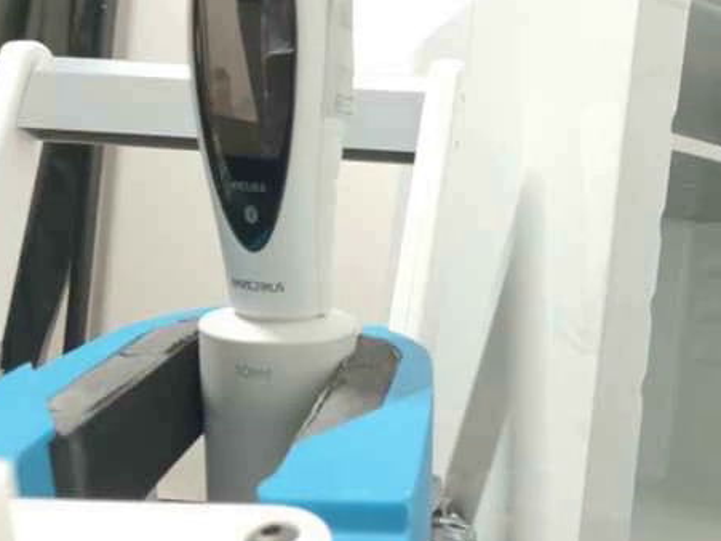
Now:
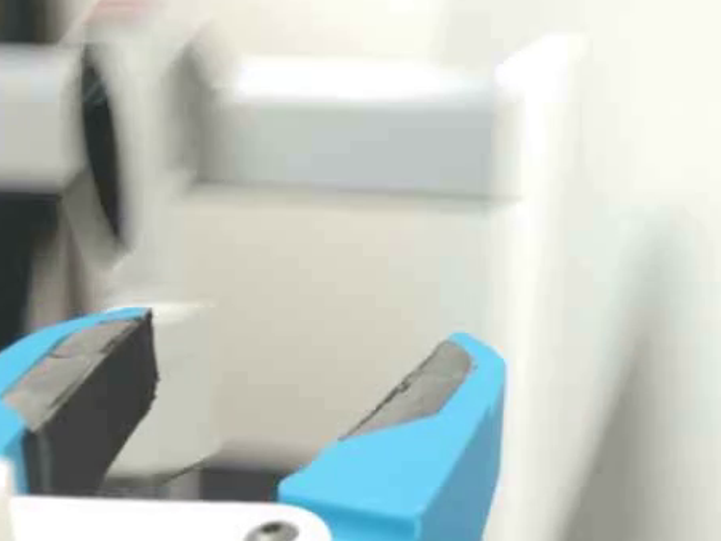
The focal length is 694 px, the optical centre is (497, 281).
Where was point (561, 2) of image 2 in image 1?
[475, 58]
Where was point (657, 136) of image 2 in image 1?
[523, 134]
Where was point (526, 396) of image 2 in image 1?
[412, 273]
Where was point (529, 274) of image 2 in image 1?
[421, 198]
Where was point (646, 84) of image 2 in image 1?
[518, 101]
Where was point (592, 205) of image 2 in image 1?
[487, 191]
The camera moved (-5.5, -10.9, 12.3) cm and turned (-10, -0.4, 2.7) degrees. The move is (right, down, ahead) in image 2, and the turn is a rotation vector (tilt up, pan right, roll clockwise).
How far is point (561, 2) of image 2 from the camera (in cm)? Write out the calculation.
In image 1: (475, 58)
Lens distortion: small
Without the rotation = (475, 58) rotated by (10, 0.4, -2.7) degrees = (464, -84)
Disparity in x = 464 - 561 = -97 px
Pixels from centre = 464 - 497 = -33 px
Depth = (focal length × move right - pixels from centre × move ahead) / disparity = (694 × (-5.5) - (-33) × 12.3) / (-97) = (-3817 - (-405.9)) / (-97) = -3411.1 / (-97) = 35.2 cm
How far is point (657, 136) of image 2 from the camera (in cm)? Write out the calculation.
In image 1: (523, 134)
Lens distortion: small
Without the rotation = (523, 134) rotated by (10, 0.4, -2.7) degrees = (519, 0)
Disparity in x = 519 - 657 = -138 px
Pixels from centre = 519 - 497 = 22 px
Depth = (focal length × move right - pixels from centre × move ahead) / disparity = (694 × (-5.5) - 22 × 12.3) / (-138) = (-3817 - 270.6) / (-138) = -4087.6 / (-138) = 29.6 cm
